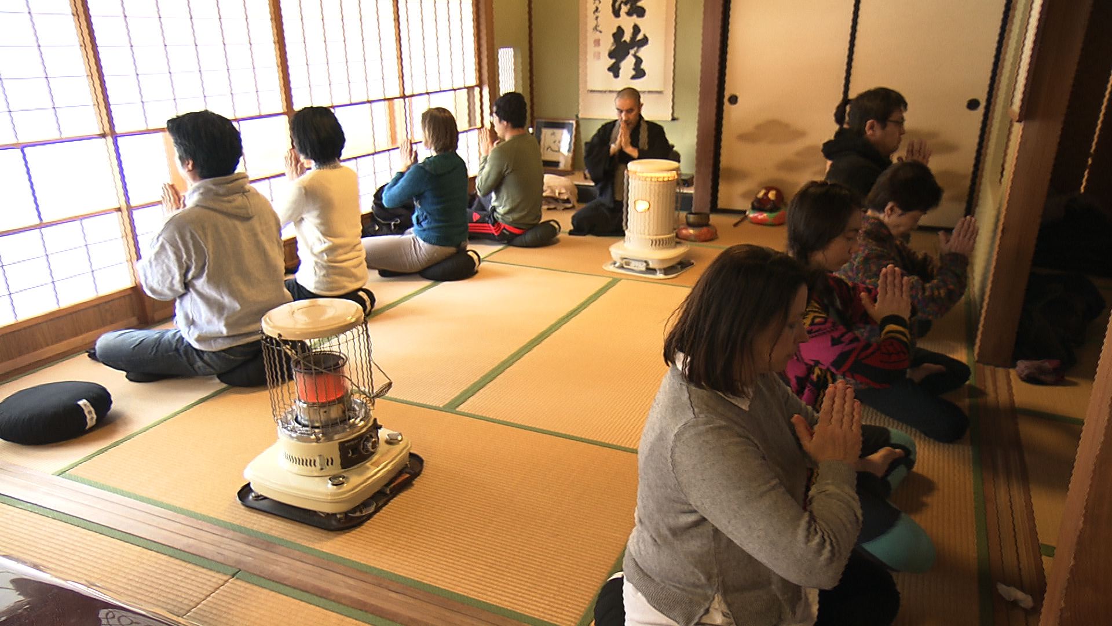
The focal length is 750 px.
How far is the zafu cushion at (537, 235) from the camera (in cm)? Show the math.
Edge pixels: (510, 245), (557, 221)
Physical size ~ 36.8 cm
Size in pixels = sqrt((557 - 510)**2 + (245 - 221)**2) = 53 px
Depth = focal length * physical size / size in pixels = 750 * 36.8 / 53 = 520.8 cm
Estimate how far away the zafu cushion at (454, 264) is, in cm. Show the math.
Edge pixels: (424, 279), (475, 251)
Physical size ~ 35.0 cm
Size in pixels = sqrt((475 - 424)**2 + (279 - 251)**2) = 58 px
Depth = focal length * physical size / size in pixels = 750 * 35.0 / 58 = 452.6 cm
